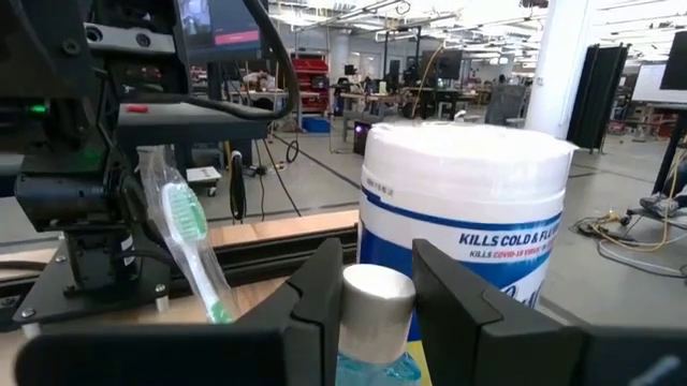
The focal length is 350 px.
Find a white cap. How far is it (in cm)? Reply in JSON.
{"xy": [378, 287], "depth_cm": 9.6}
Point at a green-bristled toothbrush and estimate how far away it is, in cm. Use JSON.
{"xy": [183, 209], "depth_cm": 16.7}
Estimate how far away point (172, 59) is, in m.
0.184
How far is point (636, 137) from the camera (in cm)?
549.8
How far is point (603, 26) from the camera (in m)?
5.161
